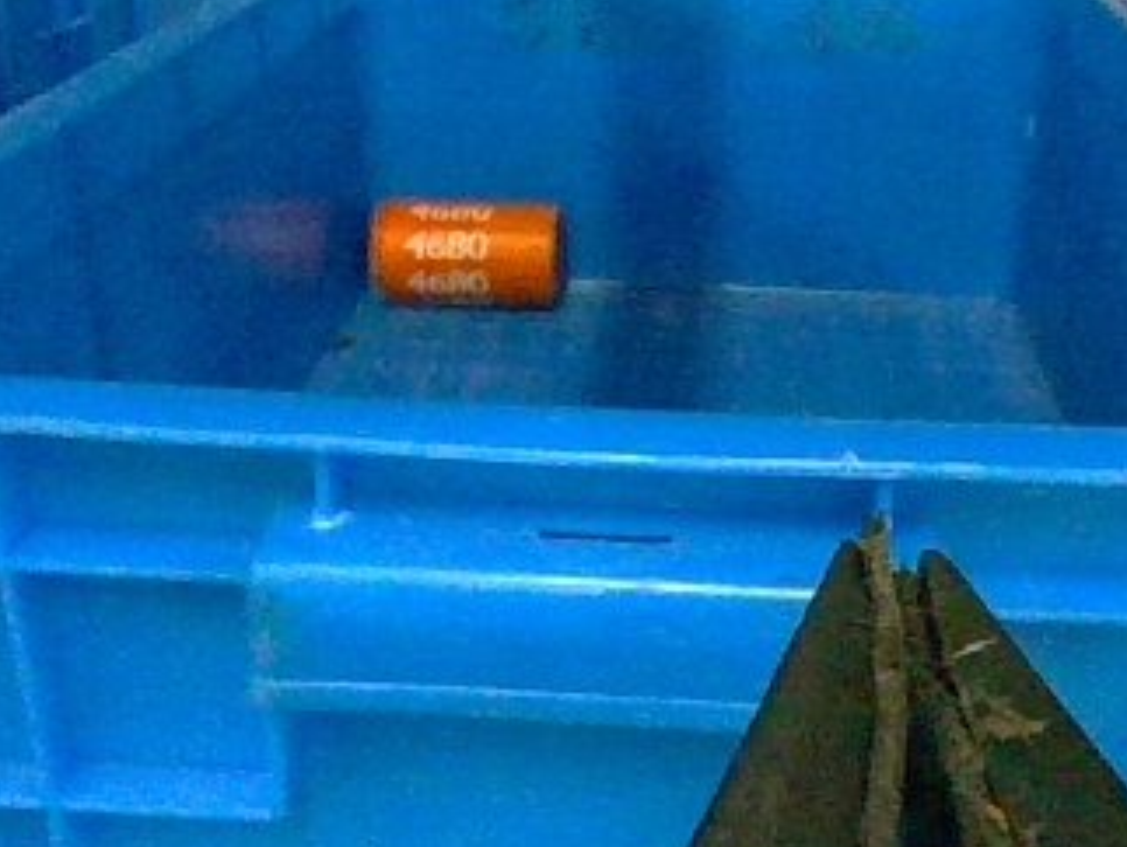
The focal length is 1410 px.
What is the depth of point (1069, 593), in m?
0.212
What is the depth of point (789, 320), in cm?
61.2
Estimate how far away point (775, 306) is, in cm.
62.0
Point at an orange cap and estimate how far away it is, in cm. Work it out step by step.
Position in the image: (439, 253)
Endpoints: (372, 253), (561, 253)
Size in pixels = 561 − 372 = 189 px
Actual size ≈ 7.9 cm
Depth = focal length × actual size / size in pixels = 1410 × 7.9 / 189 = 58.9 cm
